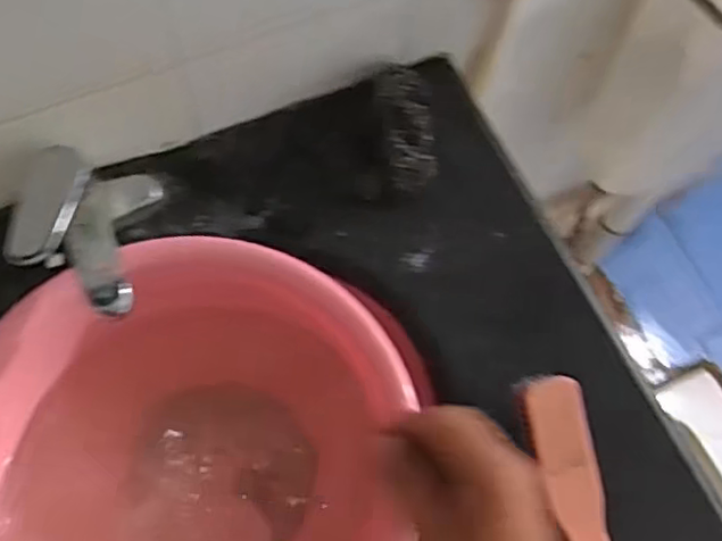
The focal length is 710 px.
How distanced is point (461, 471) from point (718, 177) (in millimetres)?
1499

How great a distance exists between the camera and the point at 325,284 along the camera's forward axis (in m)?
0.57

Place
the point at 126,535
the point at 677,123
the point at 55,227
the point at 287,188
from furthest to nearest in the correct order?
the point at 677,123 → the point at 287,188 → the point at 126,535 → the point at 55,227

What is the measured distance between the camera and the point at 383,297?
23.27 inches

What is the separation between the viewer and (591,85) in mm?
834

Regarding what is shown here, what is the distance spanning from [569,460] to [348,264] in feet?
0.77

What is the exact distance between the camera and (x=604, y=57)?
78.9 cm

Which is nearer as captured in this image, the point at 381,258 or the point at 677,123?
the point at 381,258

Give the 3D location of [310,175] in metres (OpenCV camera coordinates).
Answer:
(-0.044, -0.084, 0.628)

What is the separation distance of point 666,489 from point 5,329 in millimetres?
517

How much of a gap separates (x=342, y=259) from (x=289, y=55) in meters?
0.18

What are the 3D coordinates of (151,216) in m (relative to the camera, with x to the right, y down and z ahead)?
(-0.173, -0.045, 0.583)

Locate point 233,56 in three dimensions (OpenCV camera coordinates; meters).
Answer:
(-0.101, -0.170, 0.560)

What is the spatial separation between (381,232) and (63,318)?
271 millimetres

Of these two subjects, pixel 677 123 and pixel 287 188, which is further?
pixel 677 123

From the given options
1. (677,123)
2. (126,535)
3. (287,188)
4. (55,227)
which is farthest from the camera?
(677,123)

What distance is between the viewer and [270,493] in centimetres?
59.8

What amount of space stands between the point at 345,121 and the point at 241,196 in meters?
0.12

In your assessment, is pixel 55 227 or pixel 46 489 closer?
pixel 55 227

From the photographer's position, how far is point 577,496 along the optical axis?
1.614 ft

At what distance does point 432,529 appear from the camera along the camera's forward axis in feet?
1.27

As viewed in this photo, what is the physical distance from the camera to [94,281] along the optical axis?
0.52 meters

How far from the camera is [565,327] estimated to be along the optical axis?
58.3cm
